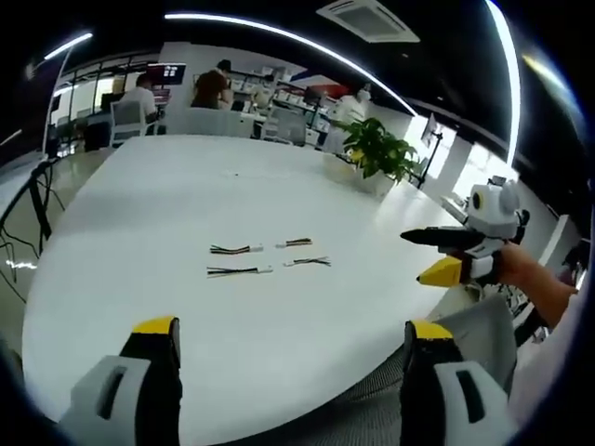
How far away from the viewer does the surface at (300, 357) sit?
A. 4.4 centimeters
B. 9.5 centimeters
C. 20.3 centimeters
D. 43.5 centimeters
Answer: C.
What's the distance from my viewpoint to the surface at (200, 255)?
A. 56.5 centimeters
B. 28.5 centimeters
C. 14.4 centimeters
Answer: B.
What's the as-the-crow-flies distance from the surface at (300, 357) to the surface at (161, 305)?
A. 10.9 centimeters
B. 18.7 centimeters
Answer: B.
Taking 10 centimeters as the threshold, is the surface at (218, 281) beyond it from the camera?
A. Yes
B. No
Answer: A.
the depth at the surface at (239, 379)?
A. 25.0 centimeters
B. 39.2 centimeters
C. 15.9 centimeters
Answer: C.
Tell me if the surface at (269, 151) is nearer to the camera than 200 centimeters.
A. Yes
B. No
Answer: A.
